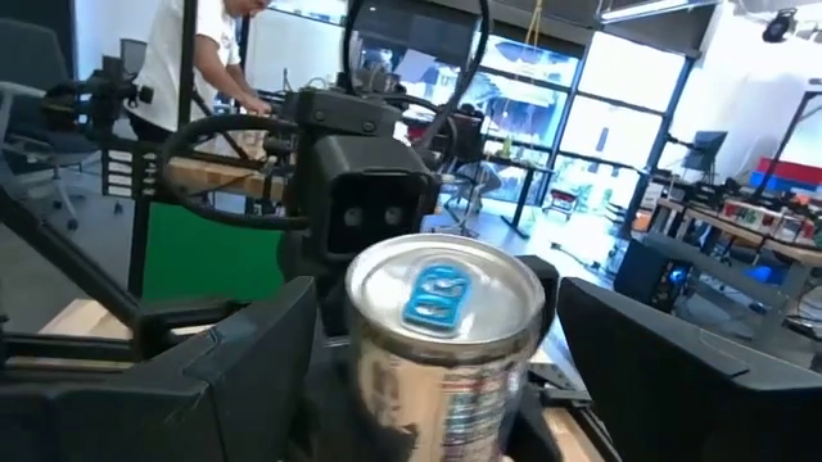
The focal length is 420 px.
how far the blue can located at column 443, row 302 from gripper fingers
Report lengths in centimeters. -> roughly 0.3 centimeters
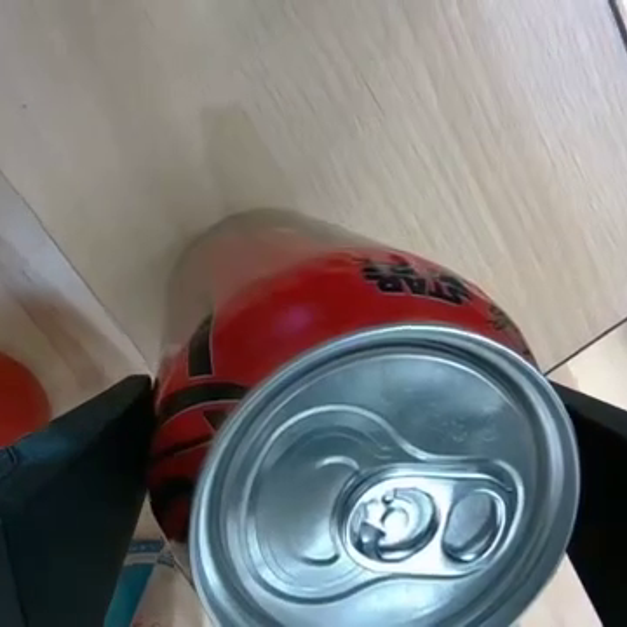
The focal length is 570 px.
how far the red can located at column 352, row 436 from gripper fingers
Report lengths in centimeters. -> roughly 3.3 centimeters
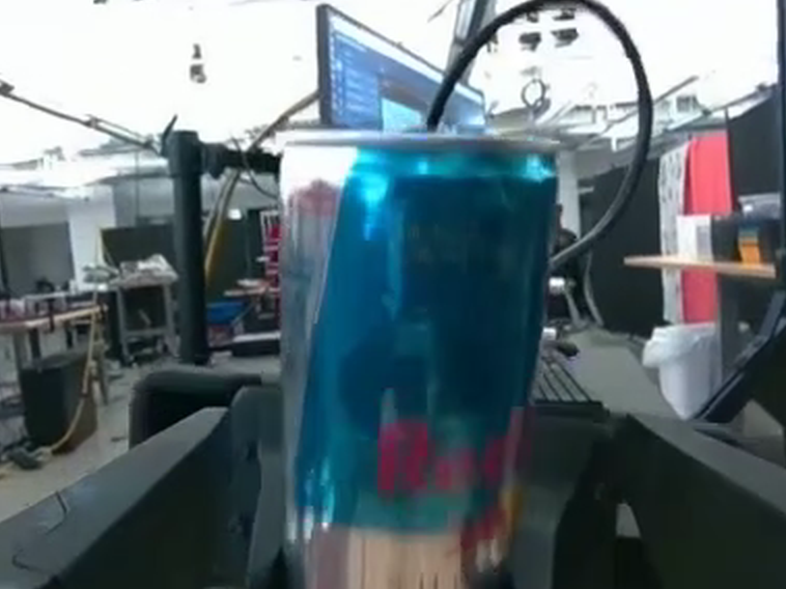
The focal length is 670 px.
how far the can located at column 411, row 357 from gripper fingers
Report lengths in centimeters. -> roughly 1.3 centimeters
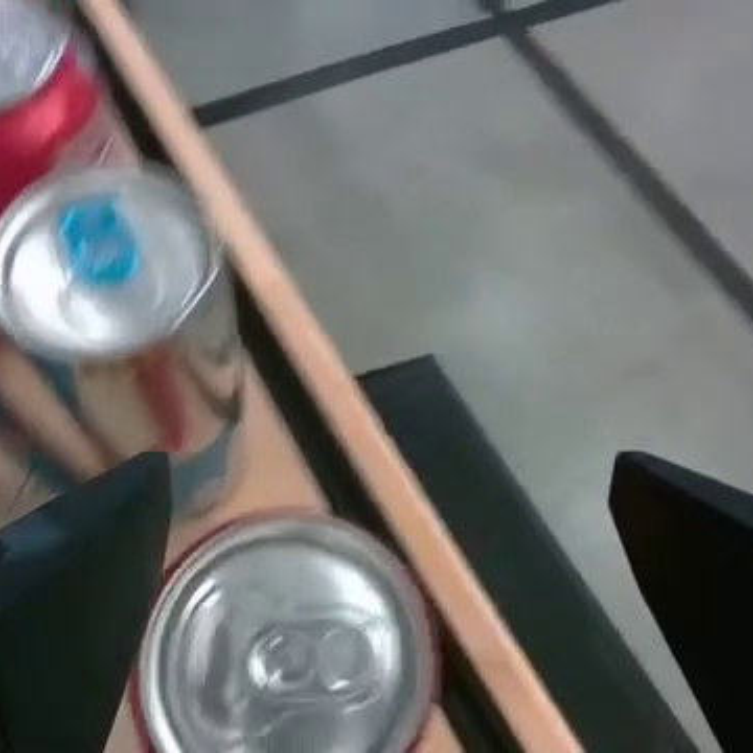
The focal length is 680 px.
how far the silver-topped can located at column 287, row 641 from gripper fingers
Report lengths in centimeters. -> roughly 4.2 centimeters
